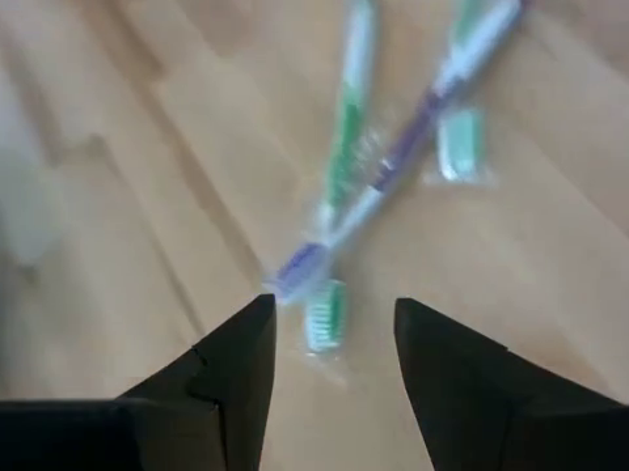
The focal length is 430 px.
how much do i slide the jaws over and up or down so they're lined up on the crossed purple toothbrush at (379, 196)
Report lengths in centimetres. Round it. Return JSON. Count right and down as positive. Answer: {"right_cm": 3, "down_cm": -1}
What is the remaining forward travel for the fingers to reach the crossed purple toothbrush at (379, 196) (centimetres)? Round it. Return JSON. Answer: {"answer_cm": 10}
